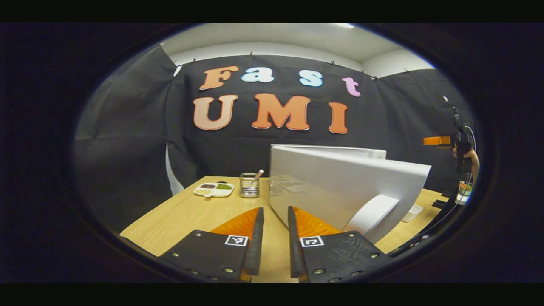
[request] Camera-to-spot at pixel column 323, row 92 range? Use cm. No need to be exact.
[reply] ~86 centimeters
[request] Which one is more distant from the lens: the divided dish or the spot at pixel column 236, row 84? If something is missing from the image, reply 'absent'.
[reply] the spot at pixel column 236, row 84
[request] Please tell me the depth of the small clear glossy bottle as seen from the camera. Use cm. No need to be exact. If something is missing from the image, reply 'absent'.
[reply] absent
